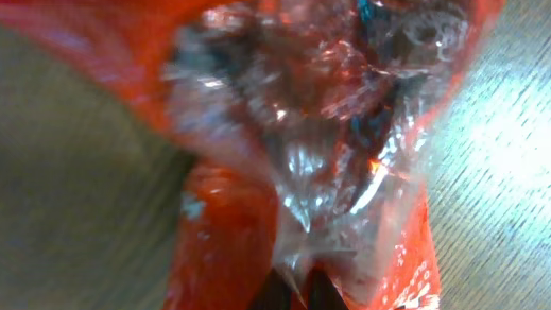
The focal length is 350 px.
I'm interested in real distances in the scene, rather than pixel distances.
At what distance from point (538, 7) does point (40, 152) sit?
172 mm

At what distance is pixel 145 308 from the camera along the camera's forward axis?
0.13 m

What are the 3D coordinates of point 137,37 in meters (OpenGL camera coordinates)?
(-0.042, 0.036, -0.109)

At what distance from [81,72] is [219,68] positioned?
45 millimetres

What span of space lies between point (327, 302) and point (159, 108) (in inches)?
3.14

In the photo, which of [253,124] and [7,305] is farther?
[7,305]

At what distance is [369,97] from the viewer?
106 mm

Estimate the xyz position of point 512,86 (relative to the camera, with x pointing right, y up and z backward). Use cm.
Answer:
(8.2, 2.4, -11.3)

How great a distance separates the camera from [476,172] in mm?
121

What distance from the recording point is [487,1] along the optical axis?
0.10m

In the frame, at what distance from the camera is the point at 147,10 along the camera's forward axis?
0.347ft

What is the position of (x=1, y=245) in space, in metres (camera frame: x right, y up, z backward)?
(-0.097, -0.032, -0.127)

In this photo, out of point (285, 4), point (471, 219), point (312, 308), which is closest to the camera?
point (312, 308)

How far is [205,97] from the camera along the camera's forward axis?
0.11 metres

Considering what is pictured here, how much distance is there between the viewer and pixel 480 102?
4.52 inches

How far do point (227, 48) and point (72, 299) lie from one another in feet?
0.36

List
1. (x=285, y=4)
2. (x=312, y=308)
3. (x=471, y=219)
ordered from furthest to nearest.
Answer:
(x=471, y=219), (x=285, y=4), (x=312, y=308)

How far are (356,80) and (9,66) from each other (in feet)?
0.36

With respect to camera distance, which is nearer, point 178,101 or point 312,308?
point 312,308

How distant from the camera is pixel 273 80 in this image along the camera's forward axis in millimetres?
108

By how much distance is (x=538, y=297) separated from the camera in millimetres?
134

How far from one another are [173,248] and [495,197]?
0.12 metres
